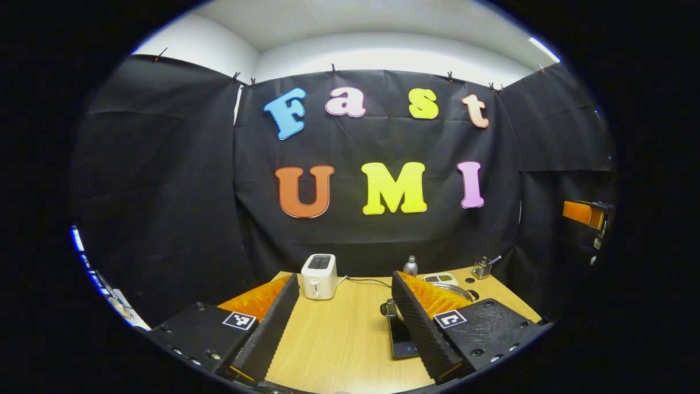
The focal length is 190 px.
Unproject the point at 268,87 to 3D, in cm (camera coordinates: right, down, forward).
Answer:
(-57.7, -88.4, 99.9)

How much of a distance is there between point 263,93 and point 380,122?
0.860m

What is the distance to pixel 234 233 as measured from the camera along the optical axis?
896mm

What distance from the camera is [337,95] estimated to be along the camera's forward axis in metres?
0.974

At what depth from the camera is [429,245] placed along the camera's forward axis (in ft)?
3.120

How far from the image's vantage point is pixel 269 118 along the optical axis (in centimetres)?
100.5

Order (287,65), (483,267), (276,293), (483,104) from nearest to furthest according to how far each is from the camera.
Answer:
(276,293), (483,267), (483,104), (287,65)

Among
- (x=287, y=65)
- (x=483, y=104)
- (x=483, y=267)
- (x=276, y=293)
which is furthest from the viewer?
(x=287, y=65)

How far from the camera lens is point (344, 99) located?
0.972m

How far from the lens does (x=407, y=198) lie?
38.27 inches

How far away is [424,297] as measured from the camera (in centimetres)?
9.5

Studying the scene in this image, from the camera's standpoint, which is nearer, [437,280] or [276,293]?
[276,293]

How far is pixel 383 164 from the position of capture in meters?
0.975

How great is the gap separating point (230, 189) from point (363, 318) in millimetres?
1026

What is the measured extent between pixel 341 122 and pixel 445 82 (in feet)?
2.721

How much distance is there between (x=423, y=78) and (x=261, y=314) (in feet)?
4.614

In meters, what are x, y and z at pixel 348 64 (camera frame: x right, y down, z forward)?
(-0.008, -1.106, 1.025)

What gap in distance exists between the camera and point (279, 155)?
39.91 inches

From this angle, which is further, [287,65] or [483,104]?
[287,65]

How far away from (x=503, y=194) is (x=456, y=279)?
27.05 inches

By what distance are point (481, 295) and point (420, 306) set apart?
0.782m

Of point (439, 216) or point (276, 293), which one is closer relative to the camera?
point (276, 293)

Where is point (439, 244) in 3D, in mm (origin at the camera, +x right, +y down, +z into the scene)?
(520, 312, 941)
